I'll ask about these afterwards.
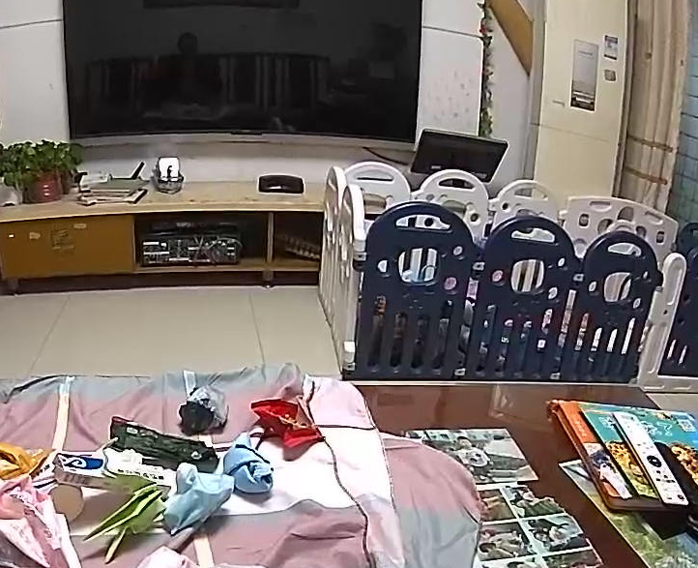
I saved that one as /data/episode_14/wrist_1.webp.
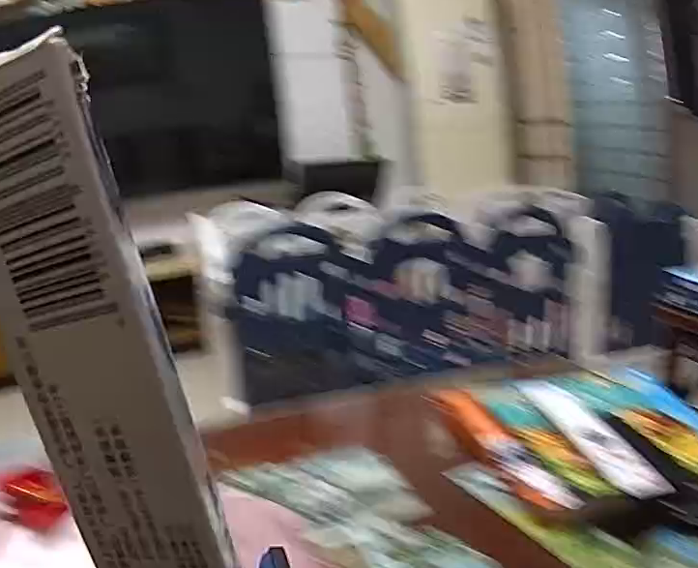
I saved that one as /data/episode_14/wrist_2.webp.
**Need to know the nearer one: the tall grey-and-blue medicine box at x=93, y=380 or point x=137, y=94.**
The tall grey-and-blue medicine box at x=93, y=380

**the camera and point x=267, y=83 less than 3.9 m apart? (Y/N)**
Y

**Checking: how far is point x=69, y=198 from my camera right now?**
0.07 m

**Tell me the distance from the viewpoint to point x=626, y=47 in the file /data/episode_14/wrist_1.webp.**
2.53 m

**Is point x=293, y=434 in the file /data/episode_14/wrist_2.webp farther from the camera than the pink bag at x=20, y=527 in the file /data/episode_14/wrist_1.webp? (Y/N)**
Y

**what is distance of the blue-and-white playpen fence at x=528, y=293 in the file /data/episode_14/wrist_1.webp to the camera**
1.91 m

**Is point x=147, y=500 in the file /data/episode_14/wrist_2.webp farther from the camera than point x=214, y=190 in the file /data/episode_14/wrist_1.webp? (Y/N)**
N

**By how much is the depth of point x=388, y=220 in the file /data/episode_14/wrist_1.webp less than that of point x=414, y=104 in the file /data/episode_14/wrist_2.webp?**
0.87 m

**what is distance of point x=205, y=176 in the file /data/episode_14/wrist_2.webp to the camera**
2.66 m

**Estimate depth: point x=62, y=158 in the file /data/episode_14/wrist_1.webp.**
2.41 m

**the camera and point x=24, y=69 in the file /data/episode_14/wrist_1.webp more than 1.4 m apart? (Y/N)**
Y

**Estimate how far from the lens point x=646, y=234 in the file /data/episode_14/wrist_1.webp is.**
2.76 m

